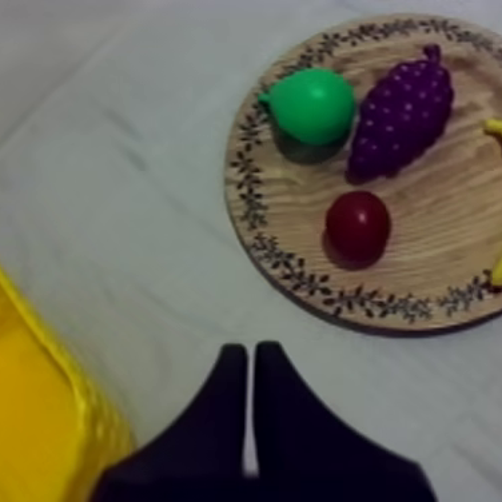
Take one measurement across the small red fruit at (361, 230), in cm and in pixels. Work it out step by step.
Physical size ~ 4.9 cm
Edge pixels: (325, 230), (390, 230)
Apparent size = 390 - 325 = 65 px
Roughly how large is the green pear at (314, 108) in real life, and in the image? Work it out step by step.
Physical size ~ 6.8 cm
Edge pixels: (291, 74), (337, 140)
Apparent size = sqrt((337 - 291)**2 + (140 - 74)**2) = 80 px
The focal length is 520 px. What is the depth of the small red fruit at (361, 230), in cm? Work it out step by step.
Distance = focal length * physical size / apparent size = 520 * 4.9 / 65 = 39.2 cm
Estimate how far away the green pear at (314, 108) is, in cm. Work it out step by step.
Distance = focal length * physical size / apparent size = 520 * 6.8 / 80 = 44.2 cm
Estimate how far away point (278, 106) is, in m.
0.425
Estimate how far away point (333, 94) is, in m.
0.406
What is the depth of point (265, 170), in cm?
45.2
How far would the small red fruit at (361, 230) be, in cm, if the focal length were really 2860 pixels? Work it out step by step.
Distance = focal length * physical size / apparent size = 2860 * 4.9 / 65 = 215.6 cm
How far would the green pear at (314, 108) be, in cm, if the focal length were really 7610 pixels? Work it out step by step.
Distance = focal length * physical size / apparent size = 7610 * 6.8 / 80 = 646.9 cm
